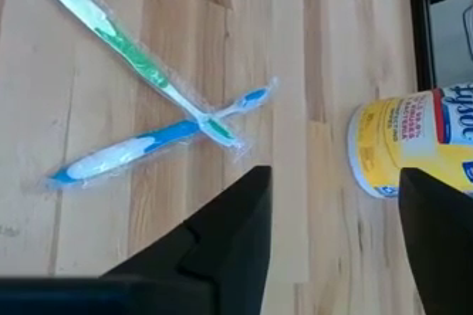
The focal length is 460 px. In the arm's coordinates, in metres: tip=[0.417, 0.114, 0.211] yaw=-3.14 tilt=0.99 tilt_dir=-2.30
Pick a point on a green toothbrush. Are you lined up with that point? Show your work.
Green toothbrush: at (108, 27)
Going straight down, the gripper lands at: (29, 222)
Error right in the image ≈ 0.025 m
Error up in the image ≈ 0.127 m
Image right, in the arm's axes = (cos(yaw), sin(yaw)) = (cos(-3.14), sin(-3.14)) = (-1.000, -0.002)
Image up, in the arm's axes = (-sin(yaw), cos(yaw)) = (0.002, -1.000)
Move = error right × image right + error up × image up = 0.025 × (-1.000, -0.002) + 0.127 × (0.002, -1.000) = (-0.025, -0.127) m
Target = tip + move = (0.417, 0.114) + (-0.025, -0.127) = (0.392, -0.013) m
Length of the move = √((-0.025)² + (-0.127)²) = 0.129 m
Lined up (within 0.02 m)? 0.129 ≥ 0.02, so no
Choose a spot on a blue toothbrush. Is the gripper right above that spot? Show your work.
Blue toothbrush: at (158, 141)
Going straight down, the gripper lands at: (29, 222)
Error right in the image ≈ 0.071 m
Error up in the image ≈ 0.058 m
Image right, in the arm's axes = (cos(yaw), sin(yaw)) = (cos(-3.14), sin(-3.14)) = (-1.000, -0.002)
Image up, in the arm's axes = (-sin(yaw), cos(yaw)) = (0.002, -1.000)
Move = error right × image right + error up × image up = 0.071 × (-1.000, -0.002) + 0.058 × (0.002, -1.000) = (-0.071, -0.058) m
Target = tip + move = (0.417, 0.114) + (-0.071, -0.058) = (0.346, 0.056) m
Length of the move = √((-0.071)² + (-0.058)²) = 0.092 m
Lined up (within 0.02 m)? 0.092 ≥ 0.02, so no
